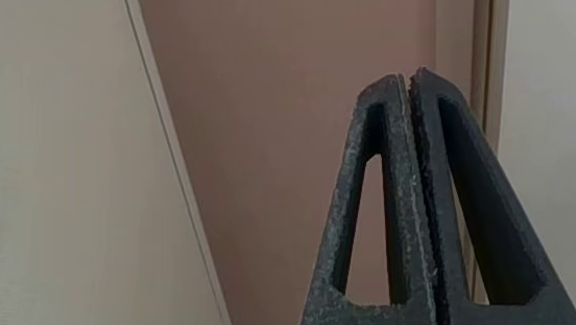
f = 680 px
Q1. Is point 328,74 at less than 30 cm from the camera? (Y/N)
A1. N.

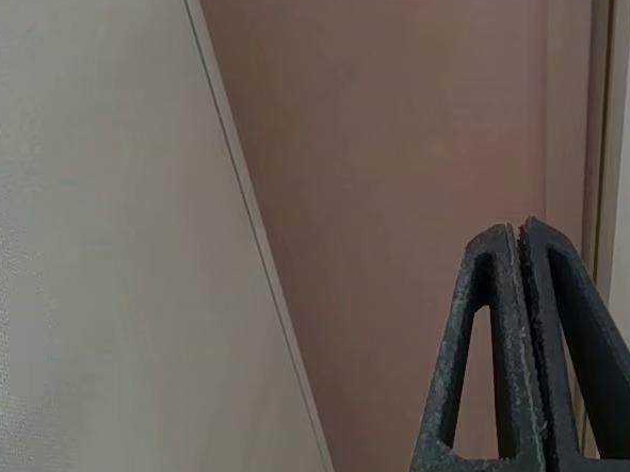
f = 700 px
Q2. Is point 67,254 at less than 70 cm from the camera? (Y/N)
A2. Y.

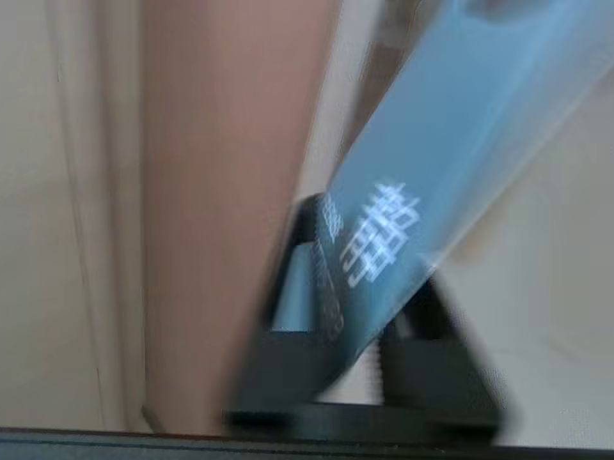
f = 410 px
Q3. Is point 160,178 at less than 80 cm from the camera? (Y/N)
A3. Y.

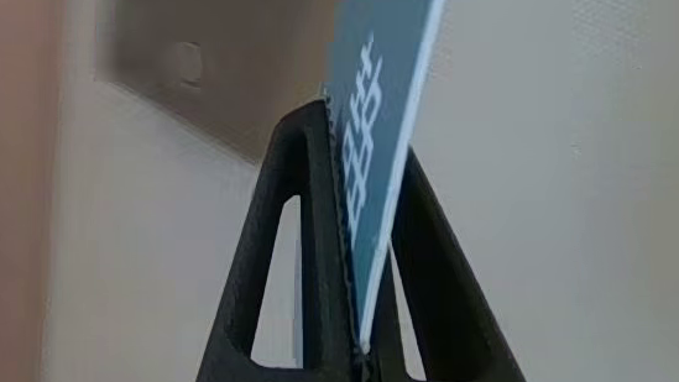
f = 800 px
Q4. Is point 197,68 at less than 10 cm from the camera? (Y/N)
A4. N.

